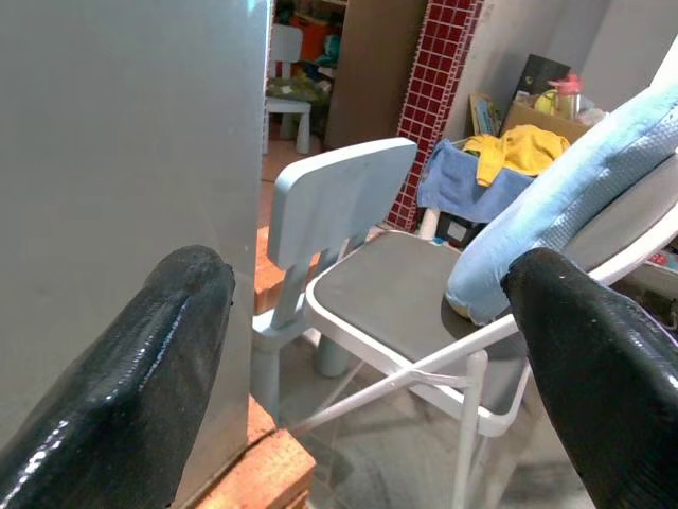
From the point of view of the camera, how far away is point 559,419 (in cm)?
8.1

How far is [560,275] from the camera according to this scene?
8.4 cm

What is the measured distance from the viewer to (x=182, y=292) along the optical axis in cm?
7.4

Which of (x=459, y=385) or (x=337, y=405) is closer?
(x=459, y=385)

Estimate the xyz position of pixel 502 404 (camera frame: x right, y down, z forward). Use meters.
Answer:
(0.235, 0.221, 0.619)

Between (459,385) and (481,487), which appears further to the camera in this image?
(481,487)

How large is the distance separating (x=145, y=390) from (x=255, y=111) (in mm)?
371

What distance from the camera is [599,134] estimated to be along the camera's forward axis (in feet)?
2.00

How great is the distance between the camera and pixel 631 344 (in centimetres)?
6.4

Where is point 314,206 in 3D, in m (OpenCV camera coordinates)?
(-0.041, -0.070, 0.666)

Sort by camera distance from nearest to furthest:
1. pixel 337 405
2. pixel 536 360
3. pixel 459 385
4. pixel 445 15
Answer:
pixel 536 360
pixel 459 385
pixel 337 405
pixel 445 15

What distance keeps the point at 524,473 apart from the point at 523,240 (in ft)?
2.12

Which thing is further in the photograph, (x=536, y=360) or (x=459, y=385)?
(x=459, y=385)

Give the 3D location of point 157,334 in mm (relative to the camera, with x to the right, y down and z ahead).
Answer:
(-28, 13, 66)

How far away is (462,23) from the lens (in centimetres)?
143.5

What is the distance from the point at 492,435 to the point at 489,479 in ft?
1.36

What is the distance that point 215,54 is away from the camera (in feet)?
1.09

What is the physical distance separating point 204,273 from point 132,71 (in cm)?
26.1

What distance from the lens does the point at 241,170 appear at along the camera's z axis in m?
0.41

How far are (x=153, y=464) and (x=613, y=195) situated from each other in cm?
66.7

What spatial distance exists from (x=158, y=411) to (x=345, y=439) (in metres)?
0.98

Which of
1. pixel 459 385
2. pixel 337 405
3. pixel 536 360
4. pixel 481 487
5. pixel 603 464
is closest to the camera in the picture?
pixel 603 464

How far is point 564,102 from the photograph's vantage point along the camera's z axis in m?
1.51
